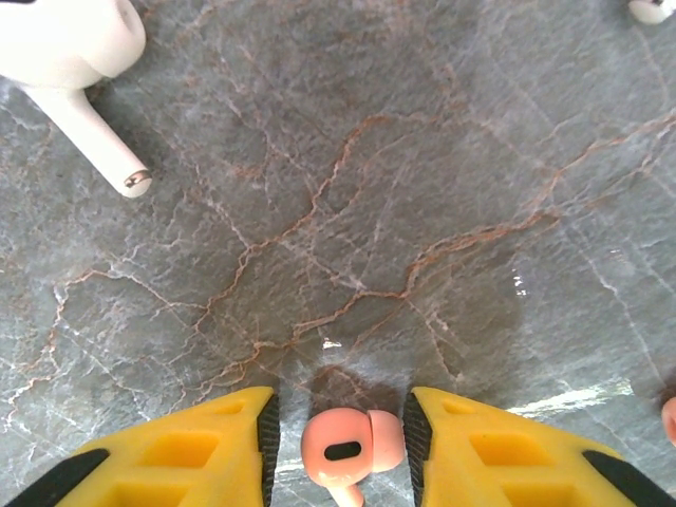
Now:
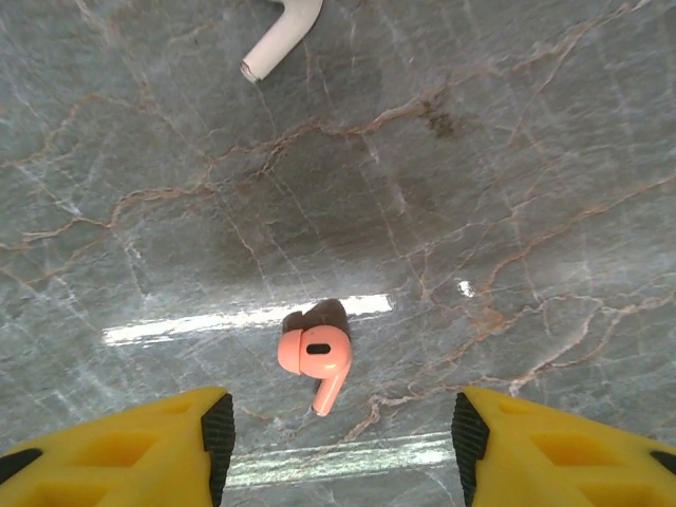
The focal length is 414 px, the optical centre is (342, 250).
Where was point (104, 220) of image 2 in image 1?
[396, 289]
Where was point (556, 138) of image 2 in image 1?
out of view
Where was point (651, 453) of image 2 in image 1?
on the gripper
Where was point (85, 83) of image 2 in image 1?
[362, 103]
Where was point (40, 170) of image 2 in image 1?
[308, 241]
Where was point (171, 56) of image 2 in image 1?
[492, 22]
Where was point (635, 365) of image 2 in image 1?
out of view
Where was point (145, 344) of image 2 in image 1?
hidden
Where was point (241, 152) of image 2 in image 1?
[605, 147]
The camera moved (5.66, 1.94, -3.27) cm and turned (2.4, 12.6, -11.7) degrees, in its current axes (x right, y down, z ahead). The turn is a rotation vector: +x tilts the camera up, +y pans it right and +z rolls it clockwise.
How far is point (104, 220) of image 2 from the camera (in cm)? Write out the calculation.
Same point in image 1: (396, 289)
Lens distortion: small
With the camera's turn undone = (396, 289) rotated by (-2.4, -12.6, 11.7) degrees = (294, 307)
Shift in x = 294 - 104 = 190 px
Pixels from centre = 294 - 342 = -48 px
Depth = (focal length * move right - pixels from centre * move ahead) / shift = (414 * 5.66 - (-48) * (-3.27)) / 190 = (2343.24 - 156.96) / 190 = 2186.28 / 190 = 11.5 cm
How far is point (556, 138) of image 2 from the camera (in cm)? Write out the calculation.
Same point in image 1: out of view, so can't triangulate
Depth by eye ~ 11.2 cm
